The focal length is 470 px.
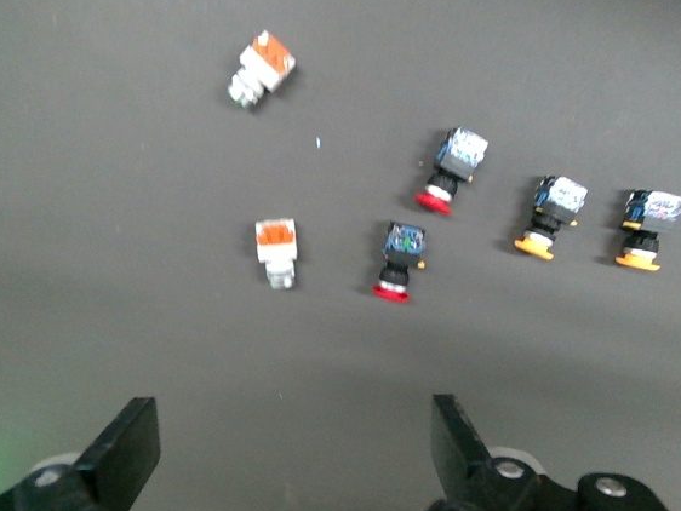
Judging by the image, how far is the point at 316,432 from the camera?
1.734 ft

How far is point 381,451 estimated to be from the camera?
539mm

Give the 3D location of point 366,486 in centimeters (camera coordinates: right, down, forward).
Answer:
(3.0, 26.9, 54.8)

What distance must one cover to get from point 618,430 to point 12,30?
0.76 m

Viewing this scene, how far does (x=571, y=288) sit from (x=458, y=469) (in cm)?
44.2

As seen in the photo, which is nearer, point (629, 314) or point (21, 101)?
point (21, 101)

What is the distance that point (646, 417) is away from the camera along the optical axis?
0.55 m

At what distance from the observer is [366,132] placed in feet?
1.50

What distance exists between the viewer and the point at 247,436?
20.64 inches

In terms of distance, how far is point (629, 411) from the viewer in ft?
1.79

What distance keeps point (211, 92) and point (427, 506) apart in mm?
519

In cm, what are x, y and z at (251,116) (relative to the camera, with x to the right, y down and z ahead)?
(-8.6, -13.3, 44.5)

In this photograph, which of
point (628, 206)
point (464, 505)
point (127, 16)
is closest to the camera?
point (464, 505)

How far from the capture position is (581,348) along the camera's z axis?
0.52 meters

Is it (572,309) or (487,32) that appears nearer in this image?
(487,32)

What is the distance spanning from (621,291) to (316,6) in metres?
0.43

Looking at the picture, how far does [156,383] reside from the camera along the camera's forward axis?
0.50m

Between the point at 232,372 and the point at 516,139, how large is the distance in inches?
14.95

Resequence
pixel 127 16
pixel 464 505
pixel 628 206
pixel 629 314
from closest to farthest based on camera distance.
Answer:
1. pixel 464 505
2. pixel 127 16
3. pixel 628 206
4. pixel 629 314

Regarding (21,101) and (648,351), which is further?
(648,351)

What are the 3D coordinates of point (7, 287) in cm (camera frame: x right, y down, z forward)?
(-34.1, 3.3, 46.8)

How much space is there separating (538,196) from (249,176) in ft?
0.94

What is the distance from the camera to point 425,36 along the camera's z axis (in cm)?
43.8
